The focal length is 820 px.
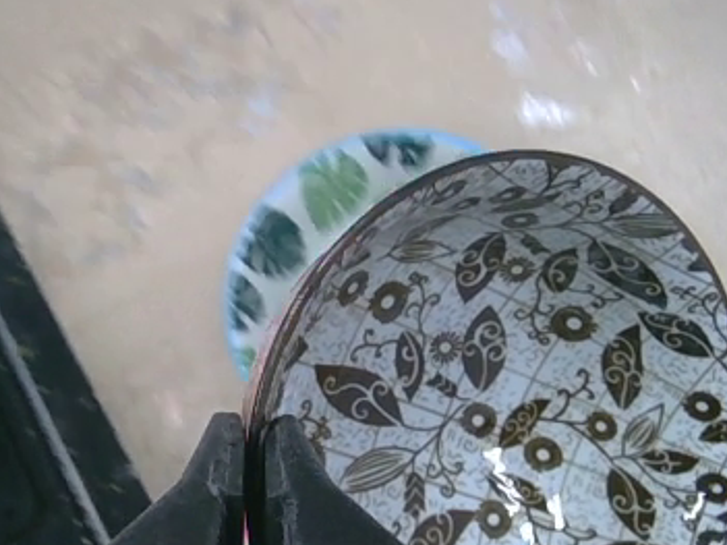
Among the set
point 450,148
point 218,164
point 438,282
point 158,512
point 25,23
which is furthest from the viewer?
point 25,23

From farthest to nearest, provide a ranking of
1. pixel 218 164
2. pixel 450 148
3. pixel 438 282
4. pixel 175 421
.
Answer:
pixel 218 164 > pixel 175 421 > pixel 450 148 > pixel 438 282

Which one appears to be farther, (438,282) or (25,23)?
(25,23)

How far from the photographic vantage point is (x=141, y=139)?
42.5 cm

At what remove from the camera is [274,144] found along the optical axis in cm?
40.6

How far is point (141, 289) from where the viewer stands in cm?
40.2

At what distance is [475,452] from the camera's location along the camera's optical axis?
193 millimetres

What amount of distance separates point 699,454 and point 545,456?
3.4cm

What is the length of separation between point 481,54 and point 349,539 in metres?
0.337

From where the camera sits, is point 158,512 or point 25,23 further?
point 25,23

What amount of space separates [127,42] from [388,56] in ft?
0.485

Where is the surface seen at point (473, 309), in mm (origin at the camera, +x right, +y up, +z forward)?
(25, -9, 192)

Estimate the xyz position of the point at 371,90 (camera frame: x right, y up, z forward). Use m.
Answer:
(0.003, 0.087, 0.401)

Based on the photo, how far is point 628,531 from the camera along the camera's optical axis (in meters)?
0.191

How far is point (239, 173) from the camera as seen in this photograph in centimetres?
40.6

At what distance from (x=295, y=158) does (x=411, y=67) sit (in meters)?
0.069

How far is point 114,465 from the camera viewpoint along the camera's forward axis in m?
0.395

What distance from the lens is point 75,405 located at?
410mm

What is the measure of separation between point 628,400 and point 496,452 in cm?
3.4

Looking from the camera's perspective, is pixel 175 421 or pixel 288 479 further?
pixel 175 421

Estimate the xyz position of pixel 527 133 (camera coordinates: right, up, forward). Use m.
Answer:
(0.071, 0.061, 0.378)

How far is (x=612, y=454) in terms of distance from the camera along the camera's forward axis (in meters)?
0.197

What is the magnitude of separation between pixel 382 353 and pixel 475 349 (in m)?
0.025
